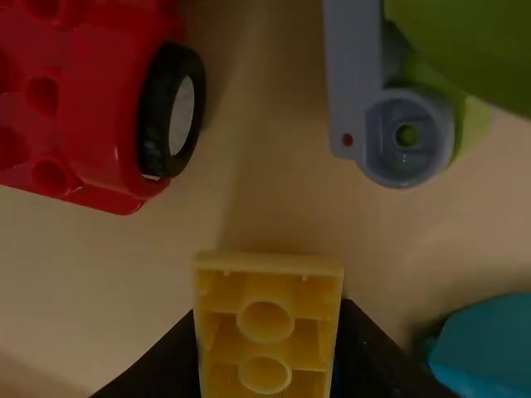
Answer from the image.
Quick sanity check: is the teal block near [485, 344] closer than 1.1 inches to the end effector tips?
no

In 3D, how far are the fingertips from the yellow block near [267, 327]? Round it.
2 centimeters

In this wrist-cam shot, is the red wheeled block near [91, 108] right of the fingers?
no

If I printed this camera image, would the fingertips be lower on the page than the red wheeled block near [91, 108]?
yes

